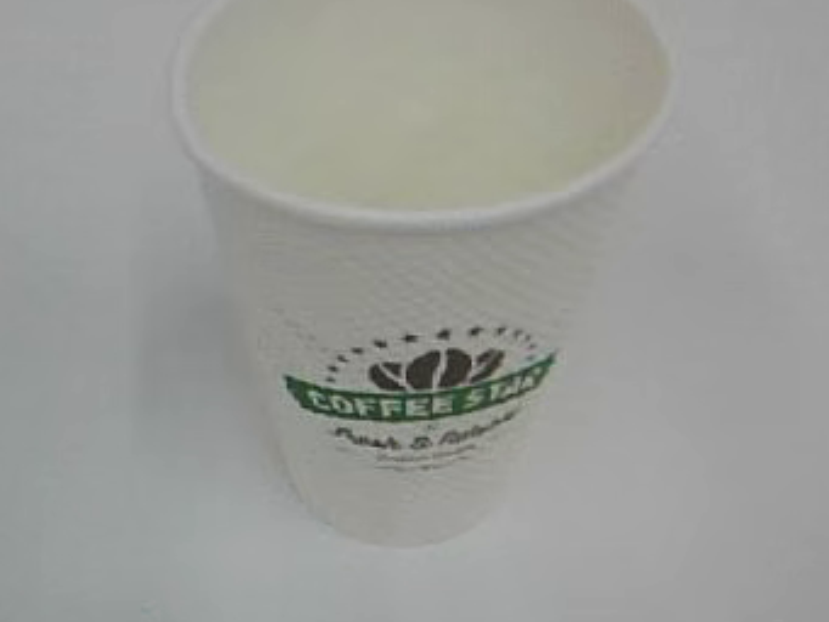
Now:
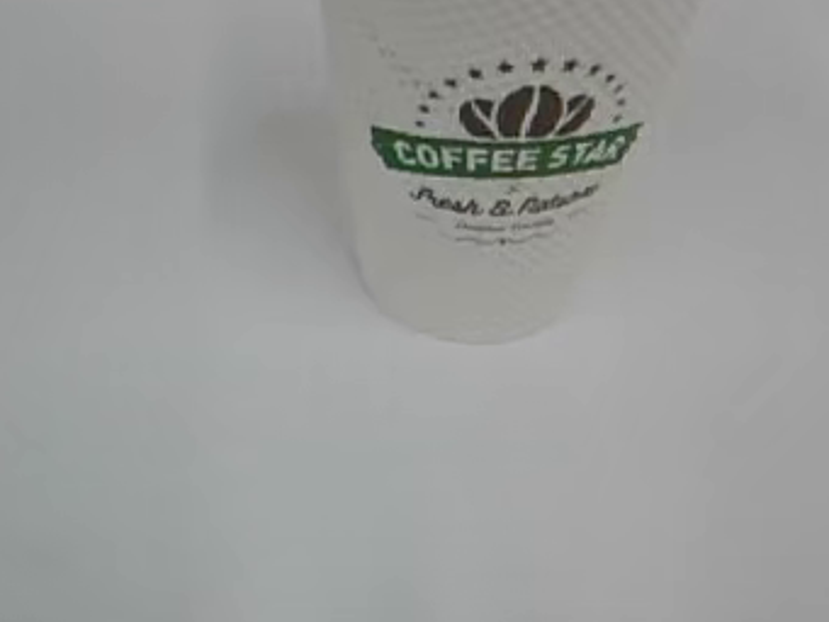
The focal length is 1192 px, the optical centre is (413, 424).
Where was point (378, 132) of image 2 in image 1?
[291, 380]
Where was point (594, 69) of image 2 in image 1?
[500, 330]
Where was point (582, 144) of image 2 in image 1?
[496, 385]
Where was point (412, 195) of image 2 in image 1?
[330, 432]
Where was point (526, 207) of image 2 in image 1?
[446, 439]
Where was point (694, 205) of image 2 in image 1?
[623, 374]
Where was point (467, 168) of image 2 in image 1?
[382, 414]
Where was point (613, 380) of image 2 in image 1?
[548, 578]
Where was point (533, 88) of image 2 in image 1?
[440, 352]
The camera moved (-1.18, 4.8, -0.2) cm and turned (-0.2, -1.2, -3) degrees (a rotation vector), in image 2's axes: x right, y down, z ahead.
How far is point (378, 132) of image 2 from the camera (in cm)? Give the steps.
In image 1: (291, 380)
Lens distortion: small
With the camera's turn undone = (291, 380) rotated by (0.2, 1.2, 3) degrees = (319, 370)
Parallax in y = 370 - 132 = 238 px
Pixels from centre = 370 - 424 = -54 px
Depth = (focal length · move down - pixels from centre · move ahead) / parallax = (1192 · 4.8 - (-54) · (-0.2)) / 238 = (5721.6 - 10.8) / 238 = 5710.8 / 238 = 24.0 cm
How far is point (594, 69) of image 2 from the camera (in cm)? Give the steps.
In image 1: (500, 330)
Lens distortion: small
With the camera's turn undone = (500, 330) rotated by (0.2, 1.2, 3) degrees = (530, 331)
Parallax in y = 331 - 69 = 262 px
Pixels from centre = 331 - 424 = -93 px
Depth = (focal length · move down - pixels from centre · move ahead) / parallax = (1192 · 4.8 - (-93) · (-0.2)) / 262 = (5721.6 - 18.6) / 262 = 5703 / 262 = 21.8 cm
